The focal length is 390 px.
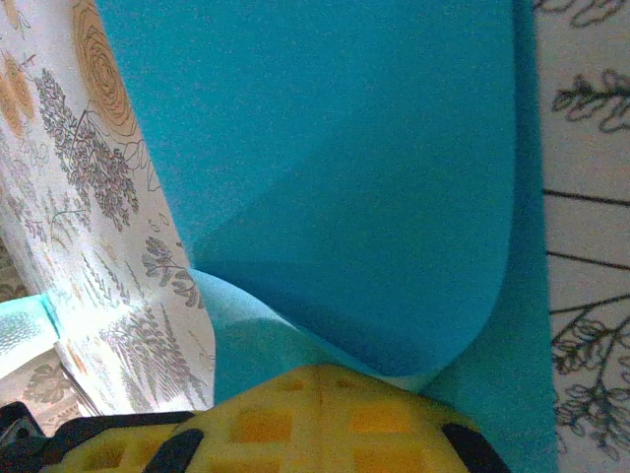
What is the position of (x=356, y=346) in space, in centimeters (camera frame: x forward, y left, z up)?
(7.9, -0.8, -2.3)

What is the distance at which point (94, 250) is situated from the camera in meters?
0.195

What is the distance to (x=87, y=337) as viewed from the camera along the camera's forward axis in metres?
0.318

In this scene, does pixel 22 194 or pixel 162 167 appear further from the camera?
pixel 22 194

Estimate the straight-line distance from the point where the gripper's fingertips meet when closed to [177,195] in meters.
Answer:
0.064

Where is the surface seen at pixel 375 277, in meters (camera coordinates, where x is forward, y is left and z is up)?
(0.068, -0.010, -0.007)

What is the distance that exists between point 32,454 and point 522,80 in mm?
138

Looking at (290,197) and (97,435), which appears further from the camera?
(97,435)

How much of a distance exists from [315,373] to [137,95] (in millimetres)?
85

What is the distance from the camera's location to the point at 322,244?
0.075 meters

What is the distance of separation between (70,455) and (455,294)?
108 millimetres

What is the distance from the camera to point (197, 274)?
0.385ft

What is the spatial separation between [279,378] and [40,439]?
79 millimetres

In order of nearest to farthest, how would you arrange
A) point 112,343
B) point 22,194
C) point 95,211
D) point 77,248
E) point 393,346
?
point 393,346
point 95,211
point 77,248
point 112,343
point 22,194

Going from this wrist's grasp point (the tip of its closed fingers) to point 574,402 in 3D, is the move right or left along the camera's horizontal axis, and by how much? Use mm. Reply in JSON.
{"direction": "right", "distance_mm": 35}

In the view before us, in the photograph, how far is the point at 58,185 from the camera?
0.198 metres

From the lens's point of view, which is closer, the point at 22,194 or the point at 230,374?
the point at 230,374

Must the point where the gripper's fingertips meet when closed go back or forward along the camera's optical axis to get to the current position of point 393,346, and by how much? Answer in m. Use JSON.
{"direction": "back", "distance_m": 0.022}

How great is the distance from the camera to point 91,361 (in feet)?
1.143

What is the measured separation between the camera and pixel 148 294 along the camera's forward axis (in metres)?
0.162

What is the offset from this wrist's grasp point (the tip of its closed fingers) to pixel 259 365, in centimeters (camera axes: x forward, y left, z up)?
(1.9, 1.8, -0.2)

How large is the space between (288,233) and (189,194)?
3.7 cm

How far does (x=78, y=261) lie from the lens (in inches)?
9.11

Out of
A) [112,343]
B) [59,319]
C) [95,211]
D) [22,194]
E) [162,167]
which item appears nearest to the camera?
[162,167]

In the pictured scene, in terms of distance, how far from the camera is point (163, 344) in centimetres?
17.4

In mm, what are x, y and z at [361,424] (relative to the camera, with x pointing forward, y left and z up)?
(71, -8, -35)
